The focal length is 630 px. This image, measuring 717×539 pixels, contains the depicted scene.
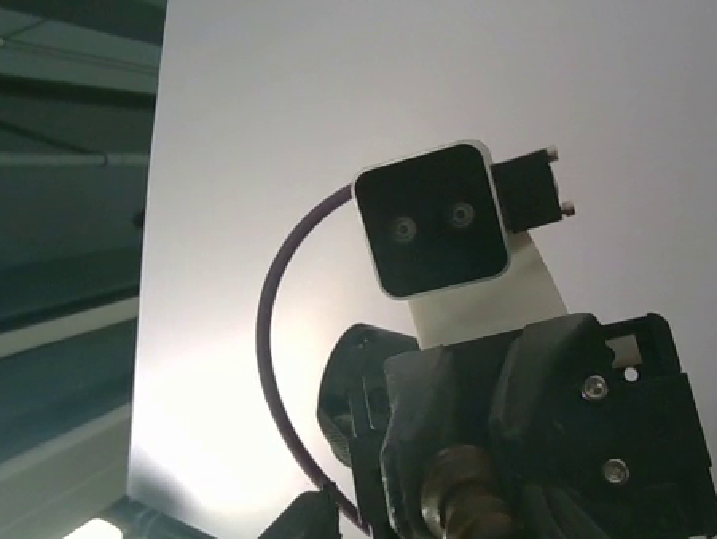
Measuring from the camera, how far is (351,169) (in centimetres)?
72.4

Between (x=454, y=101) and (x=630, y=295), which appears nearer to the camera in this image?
(x=630, y=295)

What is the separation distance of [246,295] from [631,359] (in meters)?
0.67

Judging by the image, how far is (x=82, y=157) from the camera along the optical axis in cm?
237.2

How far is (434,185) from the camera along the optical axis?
191 millimetres

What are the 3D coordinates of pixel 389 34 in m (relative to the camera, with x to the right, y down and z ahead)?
(0.035, -0.252, 0.682)

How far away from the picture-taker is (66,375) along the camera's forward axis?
8.196 ft

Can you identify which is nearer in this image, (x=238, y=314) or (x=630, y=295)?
(x=630, y=295)

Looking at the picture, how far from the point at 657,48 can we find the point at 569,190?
153 millimetres

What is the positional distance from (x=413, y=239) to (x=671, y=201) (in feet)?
1.60

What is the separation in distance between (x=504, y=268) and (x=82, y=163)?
246.1 centimetres

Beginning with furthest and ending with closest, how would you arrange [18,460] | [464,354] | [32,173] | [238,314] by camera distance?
[32,173], [18,460], [238,314], [464,354]

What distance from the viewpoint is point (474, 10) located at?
0.64 metres

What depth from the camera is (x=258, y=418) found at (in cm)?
82.7

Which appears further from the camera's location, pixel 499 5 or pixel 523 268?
pixel 499 5

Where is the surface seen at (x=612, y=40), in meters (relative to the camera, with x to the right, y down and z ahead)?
(0.244, -0.220, 0.589)

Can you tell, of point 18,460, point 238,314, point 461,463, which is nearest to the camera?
point 461,463

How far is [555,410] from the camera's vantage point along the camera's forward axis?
15.3cm

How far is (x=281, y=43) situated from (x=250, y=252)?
249mm

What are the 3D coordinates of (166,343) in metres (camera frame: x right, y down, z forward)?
(-0.261, 0.102, 0.873)

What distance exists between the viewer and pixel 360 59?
0.70 meters

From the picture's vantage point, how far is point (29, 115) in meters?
2.22

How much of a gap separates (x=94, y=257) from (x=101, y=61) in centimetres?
85.9
